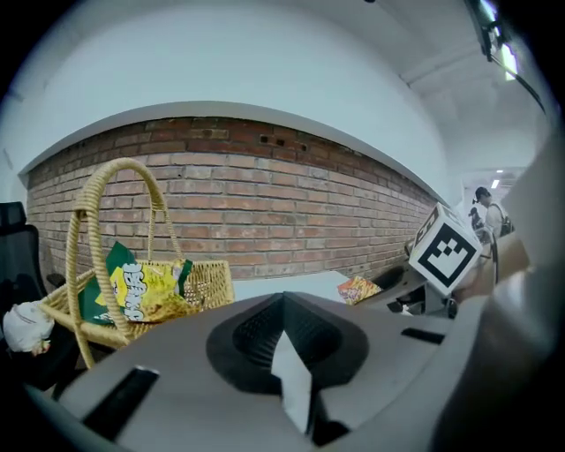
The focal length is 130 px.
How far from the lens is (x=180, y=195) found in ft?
1.492

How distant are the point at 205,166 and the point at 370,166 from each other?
0.942 metres

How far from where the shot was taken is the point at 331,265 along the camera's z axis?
705 millimetres

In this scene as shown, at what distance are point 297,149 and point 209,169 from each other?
0.401 metres

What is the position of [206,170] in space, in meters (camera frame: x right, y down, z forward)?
(-0.302, -0.226, 0.476)

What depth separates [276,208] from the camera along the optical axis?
0.580 metres

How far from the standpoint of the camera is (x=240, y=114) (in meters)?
0.418

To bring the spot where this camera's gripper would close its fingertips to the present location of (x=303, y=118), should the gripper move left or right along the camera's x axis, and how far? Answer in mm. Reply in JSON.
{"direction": "right", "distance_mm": 80}

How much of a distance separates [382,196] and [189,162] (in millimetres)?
1145

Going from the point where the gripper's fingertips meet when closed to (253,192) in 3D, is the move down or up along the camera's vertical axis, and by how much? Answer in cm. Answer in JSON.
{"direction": "up", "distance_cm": 19.5}

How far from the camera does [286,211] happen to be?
0.594 metres

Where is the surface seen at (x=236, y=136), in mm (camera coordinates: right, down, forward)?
(-192, -388, 493)

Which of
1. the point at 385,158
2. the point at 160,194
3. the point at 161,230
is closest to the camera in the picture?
the point at 160,194

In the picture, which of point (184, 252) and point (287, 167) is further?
point (287, 167)

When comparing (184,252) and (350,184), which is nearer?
(184,252)

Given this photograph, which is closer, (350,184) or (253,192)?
(253,192)

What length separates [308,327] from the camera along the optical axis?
0.072m

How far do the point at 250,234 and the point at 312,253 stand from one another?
0.327 meters

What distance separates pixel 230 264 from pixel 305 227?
376 mm

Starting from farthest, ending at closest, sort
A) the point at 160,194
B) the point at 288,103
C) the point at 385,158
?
1. the point at 385,158
2. the point at 288,103
3. the point at 160,194

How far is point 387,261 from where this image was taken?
89.7 cm

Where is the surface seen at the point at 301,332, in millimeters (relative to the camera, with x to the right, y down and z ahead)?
(14, 74, 78)

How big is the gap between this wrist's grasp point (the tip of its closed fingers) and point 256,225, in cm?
46.8

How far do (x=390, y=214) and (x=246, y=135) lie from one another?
108.4 centimetres

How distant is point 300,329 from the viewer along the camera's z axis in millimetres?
79

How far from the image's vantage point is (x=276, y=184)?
1.869 ft

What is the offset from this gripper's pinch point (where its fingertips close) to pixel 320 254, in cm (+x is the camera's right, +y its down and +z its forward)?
(20.1, 9.3, 56.4)
